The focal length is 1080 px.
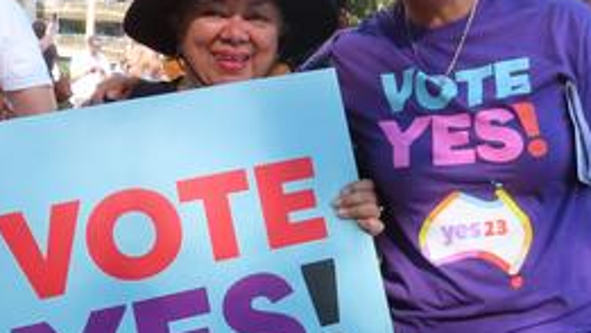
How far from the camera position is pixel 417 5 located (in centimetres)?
203

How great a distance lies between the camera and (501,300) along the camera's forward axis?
1.93m

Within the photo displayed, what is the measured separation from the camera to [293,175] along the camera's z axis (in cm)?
191

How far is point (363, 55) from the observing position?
2.08 metres

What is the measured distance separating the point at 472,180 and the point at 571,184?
0.19 metres

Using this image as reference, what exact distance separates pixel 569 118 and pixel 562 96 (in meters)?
0.04

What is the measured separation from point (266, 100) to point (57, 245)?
0.44 meters

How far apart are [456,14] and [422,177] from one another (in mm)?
312

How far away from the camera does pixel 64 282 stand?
1.80 meters

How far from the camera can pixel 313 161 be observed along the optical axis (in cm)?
192

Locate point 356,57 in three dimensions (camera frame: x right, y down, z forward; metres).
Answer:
(0.12, -0.21, 2.08)

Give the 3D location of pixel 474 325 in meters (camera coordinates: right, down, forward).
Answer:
(0.33, 0.29, 1.95)

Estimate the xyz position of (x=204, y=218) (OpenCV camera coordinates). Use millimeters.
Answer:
(-154, 90, 1862)

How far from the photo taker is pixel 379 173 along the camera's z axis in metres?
2.01

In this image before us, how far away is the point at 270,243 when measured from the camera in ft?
6.16

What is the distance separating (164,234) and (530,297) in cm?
66

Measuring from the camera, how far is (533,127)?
1907 mm

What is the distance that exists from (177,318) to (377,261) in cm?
37
